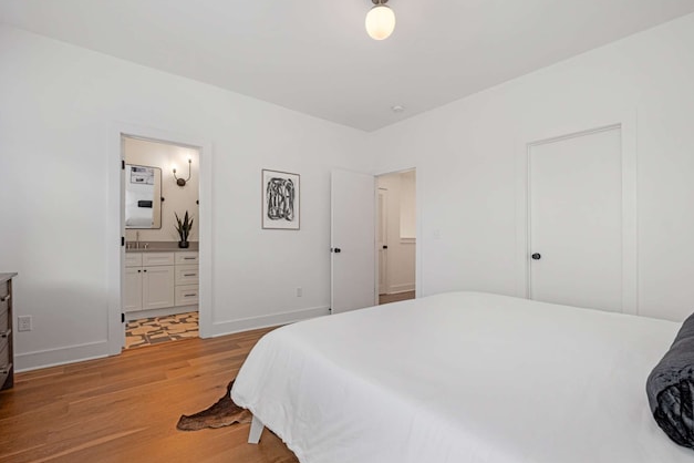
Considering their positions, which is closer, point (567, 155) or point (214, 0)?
point (214, 0)

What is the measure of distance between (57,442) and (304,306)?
262 cm

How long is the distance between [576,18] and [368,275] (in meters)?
3.36

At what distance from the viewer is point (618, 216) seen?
258 centimetres

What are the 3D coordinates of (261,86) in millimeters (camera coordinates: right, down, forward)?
(-861, -1460, 3363)

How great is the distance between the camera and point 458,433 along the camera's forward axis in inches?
29.6

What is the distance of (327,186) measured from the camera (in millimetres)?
4293

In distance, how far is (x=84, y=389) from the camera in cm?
218

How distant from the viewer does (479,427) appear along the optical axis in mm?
755

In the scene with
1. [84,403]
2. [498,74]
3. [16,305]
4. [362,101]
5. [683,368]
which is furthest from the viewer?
[362,101]

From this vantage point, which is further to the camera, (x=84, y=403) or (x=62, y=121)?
(x=62, y=121)

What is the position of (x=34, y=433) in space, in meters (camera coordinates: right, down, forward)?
(-1.58, 1.03, 1.68)

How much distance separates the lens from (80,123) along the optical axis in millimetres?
2688

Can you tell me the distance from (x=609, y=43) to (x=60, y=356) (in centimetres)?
492

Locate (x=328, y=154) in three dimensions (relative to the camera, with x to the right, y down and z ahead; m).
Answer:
(-0.24, -1.00, 4.32)

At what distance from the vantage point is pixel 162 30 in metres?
2.44

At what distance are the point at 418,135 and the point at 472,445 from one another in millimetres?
3768

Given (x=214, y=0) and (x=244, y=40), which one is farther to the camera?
(x=244, y=40)

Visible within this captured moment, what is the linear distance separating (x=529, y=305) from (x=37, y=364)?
3.56 meters

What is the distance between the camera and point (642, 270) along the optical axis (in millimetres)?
2420

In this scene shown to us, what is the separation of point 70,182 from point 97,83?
0.86 m

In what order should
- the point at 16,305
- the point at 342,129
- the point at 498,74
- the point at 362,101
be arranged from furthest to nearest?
the point at 342,129
the point at 362,101
the point at 498,74
the point at 16,305

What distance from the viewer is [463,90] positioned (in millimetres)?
3399
